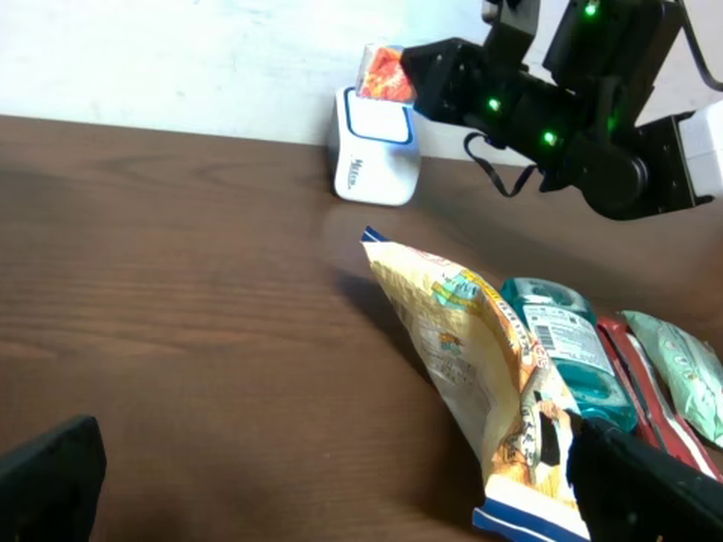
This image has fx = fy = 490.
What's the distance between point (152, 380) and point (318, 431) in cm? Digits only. 10.2
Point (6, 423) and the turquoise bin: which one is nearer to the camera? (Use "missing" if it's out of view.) missing
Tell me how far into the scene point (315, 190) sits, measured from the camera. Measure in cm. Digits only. 52.1
